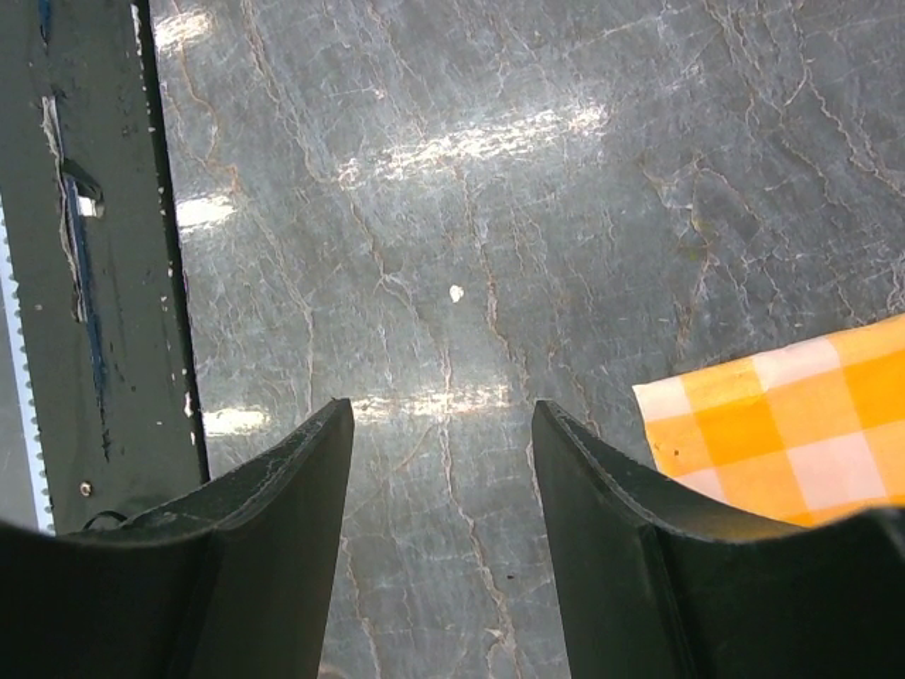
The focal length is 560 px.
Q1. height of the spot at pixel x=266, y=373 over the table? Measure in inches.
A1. 0.0 in

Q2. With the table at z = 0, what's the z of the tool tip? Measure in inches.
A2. 3.8 in

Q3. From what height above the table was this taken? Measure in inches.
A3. 9.4 in

